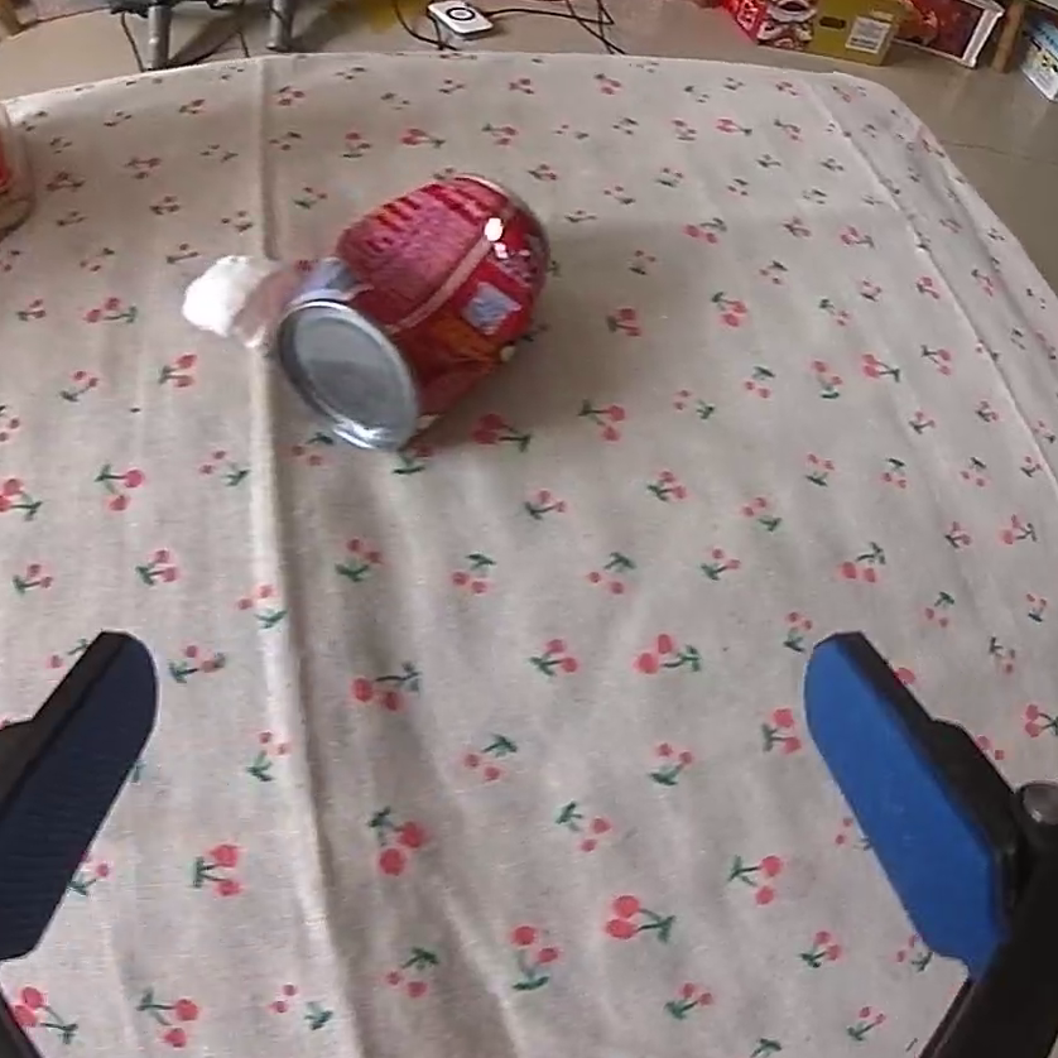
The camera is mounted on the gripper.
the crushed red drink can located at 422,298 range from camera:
9 inches
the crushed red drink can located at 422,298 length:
4 inches
